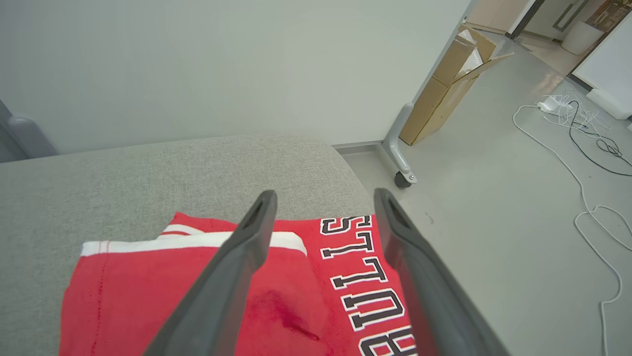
Estimate the distance that separates the spot at (353,306) and the spot at (531,224). Measure in centimeters.
Somewhere around 100.0 centimetres.
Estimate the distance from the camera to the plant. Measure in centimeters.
I don't see a plant.
Locate the cardboard box and estimate the distance from the camera (centimeters).
(454,84), 83.0 centimetres
